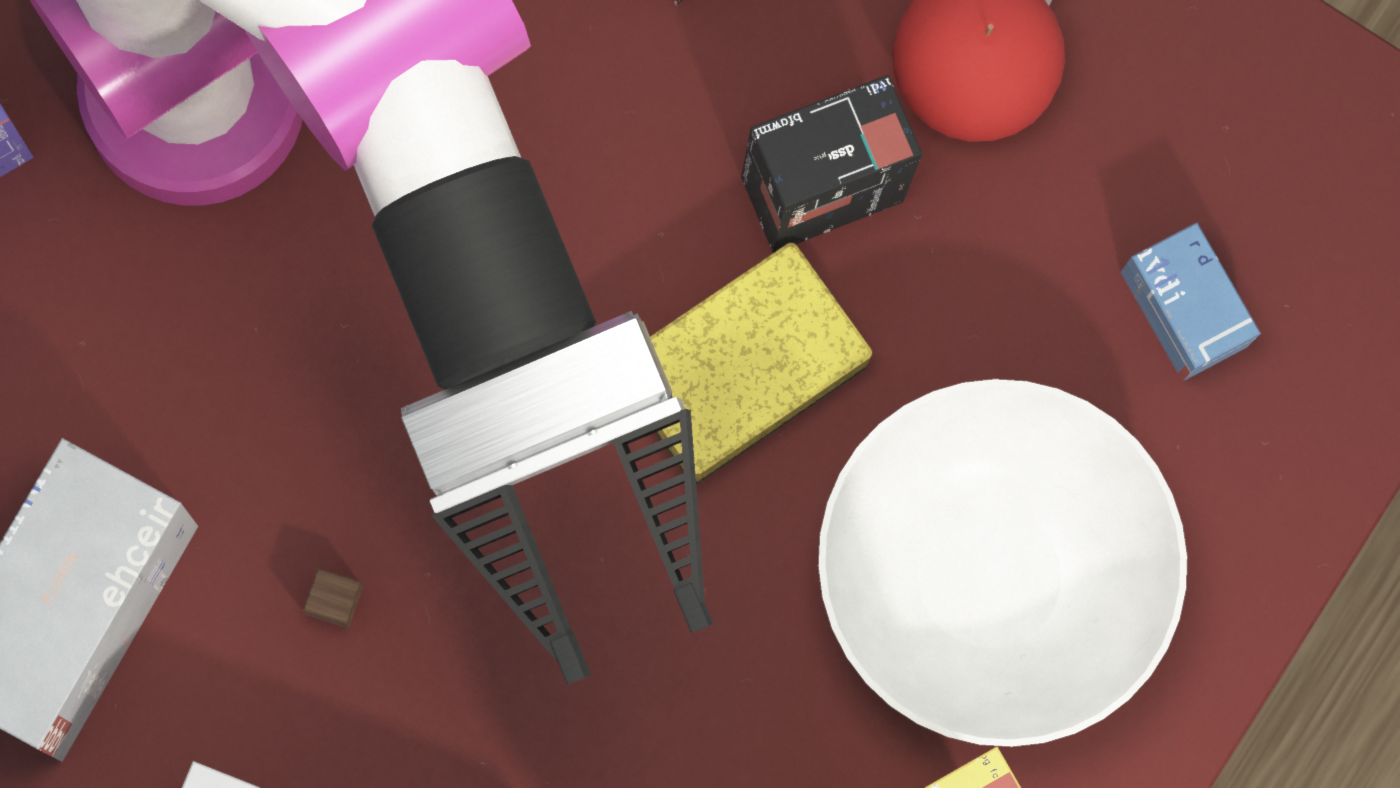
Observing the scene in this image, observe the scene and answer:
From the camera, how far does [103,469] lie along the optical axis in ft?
5.032

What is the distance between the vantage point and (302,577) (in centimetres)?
160.4

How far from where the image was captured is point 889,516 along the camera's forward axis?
5.271 ft

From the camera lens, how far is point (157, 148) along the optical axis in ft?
5.261

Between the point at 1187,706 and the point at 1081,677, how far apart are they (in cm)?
5.8

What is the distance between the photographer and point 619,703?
5.243ft

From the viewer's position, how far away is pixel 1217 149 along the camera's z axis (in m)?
1.659

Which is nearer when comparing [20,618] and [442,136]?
[442,136]

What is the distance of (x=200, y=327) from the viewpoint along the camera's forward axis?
63.93 inches

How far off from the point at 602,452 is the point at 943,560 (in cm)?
17.1

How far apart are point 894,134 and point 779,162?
0.055 m

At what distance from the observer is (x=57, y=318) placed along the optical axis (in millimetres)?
1622

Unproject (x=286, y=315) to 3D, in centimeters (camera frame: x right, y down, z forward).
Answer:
(-19.8, -3.8, 162.7)

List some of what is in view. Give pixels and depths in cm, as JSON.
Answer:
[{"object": "sponge", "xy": [756, 357], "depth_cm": 159.9}, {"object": "cube", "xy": [333, 598], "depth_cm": 158.1}]

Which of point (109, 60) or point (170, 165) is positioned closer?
point (109, 60)

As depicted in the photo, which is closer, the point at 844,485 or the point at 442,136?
the point at 442,136

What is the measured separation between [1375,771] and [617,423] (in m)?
1.127

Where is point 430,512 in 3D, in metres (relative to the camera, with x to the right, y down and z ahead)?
(-0.128, 0.056, 1.612)
